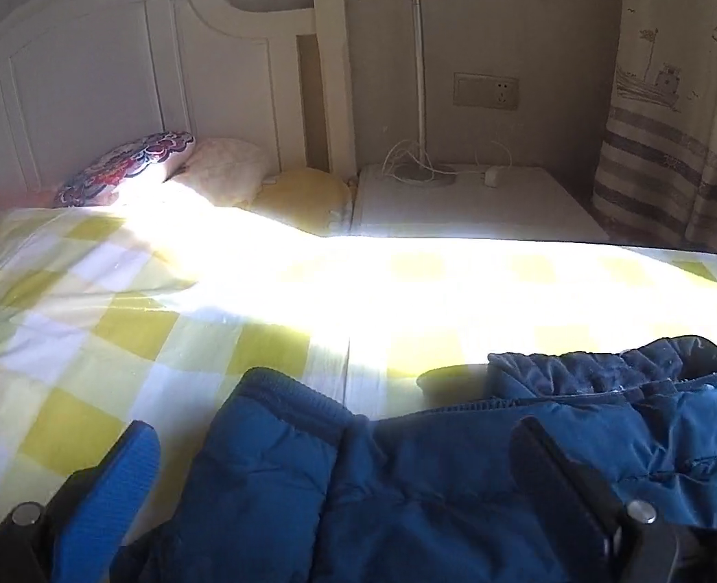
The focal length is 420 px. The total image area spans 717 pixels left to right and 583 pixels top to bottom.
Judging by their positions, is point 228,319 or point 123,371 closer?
point 123,371

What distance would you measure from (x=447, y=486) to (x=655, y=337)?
27.0 cm

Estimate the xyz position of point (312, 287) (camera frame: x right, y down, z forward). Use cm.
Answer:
(-4.2, -0.4, 38.3)

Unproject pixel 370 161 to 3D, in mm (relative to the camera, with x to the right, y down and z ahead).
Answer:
(35, -348, 1101)

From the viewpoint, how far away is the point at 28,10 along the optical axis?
2.510 ft

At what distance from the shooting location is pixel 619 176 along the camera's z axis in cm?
77.7

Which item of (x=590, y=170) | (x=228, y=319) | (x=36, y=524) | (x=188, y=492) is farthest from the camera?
(x=590, y=170)

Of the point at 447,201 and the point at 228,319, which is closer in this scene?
the point at 228,319

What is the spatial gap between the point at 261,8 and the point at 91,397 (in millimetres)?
1019

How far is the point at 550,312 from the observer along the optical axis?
0.339 meters

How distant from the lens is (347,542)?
0.144m

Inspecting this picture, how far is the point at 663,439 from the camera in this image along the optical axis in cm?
16.0

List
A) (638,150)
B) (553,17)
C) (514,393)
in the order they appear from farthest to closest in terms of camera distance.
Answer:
(553,17)
(638,150)
(514,393)

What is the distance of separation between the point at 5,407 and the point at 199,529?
0.187m

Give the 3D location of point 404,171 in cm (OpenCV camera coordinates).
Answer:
(11.6, -29.8, 102.1)

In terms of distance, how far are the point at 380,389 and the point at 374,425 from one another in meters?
0.078

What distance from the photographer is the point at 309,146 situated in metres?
1.067

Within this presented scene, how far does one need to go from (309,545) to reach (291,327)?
210 millimetres

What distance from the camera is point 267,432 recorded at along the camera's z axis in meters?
0.181

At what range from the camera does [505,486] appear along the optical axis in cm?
15.7

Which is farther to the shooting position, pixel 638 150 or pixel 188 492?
pixel 638 150

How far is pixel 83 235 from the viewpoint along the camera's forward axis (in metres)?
0.371

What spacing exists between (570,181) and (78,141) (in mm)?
1487
